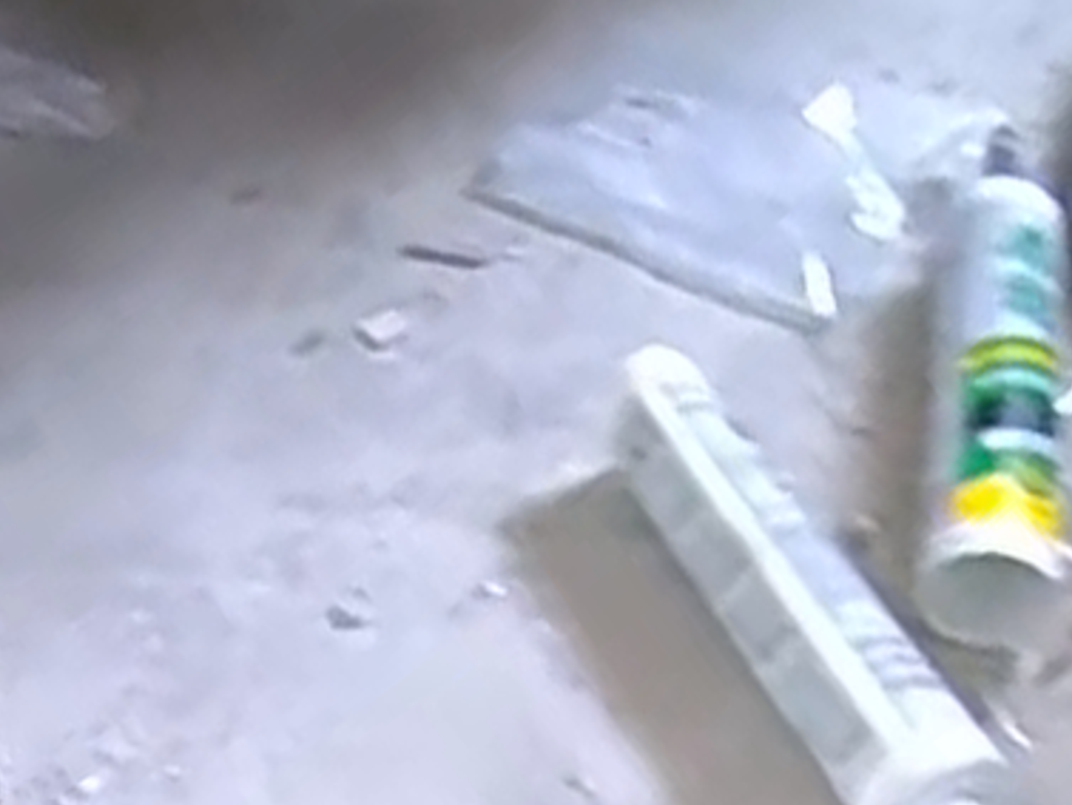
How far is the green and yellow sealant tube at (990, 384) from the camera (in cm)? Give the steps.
Opposite edges: (990, 175), (990, 648)
Physical size ≈ 18.2 cm
Size in pixels = 648 − 175 = 473 px
Focal length ≈ 2070 px
Depth = focal length × physical size / size in pixels = 2070 × 18.2 / 473 = 79.6 cm
